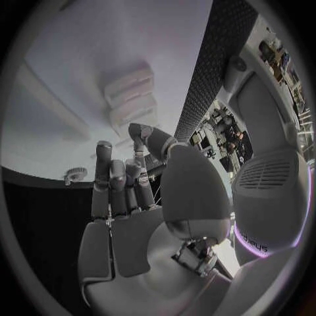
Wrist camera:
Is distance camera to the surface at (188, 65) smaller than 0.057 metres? No.
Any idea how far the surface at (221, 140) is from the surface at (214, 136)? 0.33 metres.
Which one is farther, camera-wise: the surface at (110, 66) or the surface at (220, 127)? The surface at (220, 127).
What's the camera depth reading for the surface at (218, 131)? 1.95 metres.
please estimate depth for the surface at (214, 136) 2.62 metres.
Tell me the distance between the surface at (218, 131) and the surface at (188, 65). 2.49 metres.
